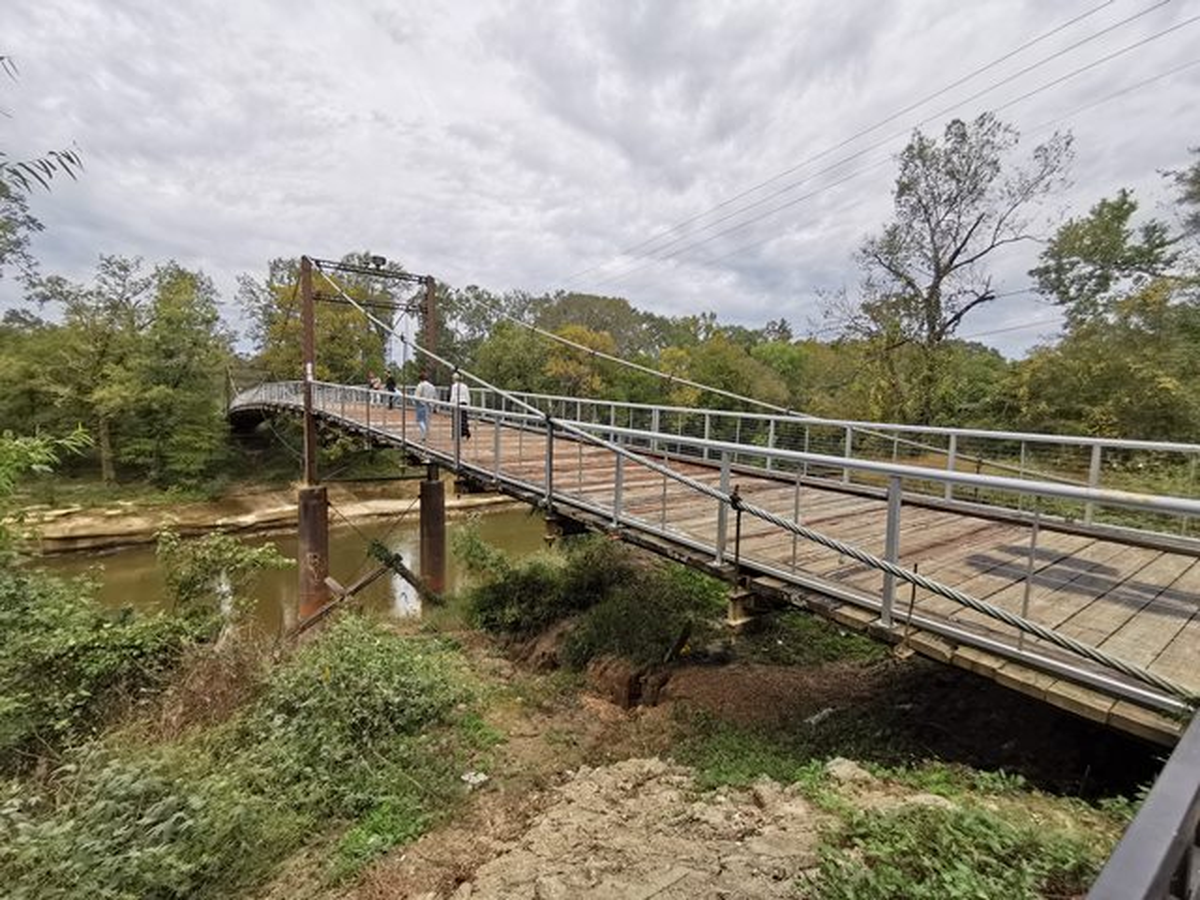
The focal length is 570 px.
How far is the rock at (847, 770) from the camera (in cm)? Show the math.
Opposite edges: (826, 773), (871, 773)
True size ≈ 23.1 cm
Size in pixels = 871 - 826 = 45 px
Distance from the camera = focal length * true size / size in pixels = 570 * 23.1 / 45 = 292.6 cm
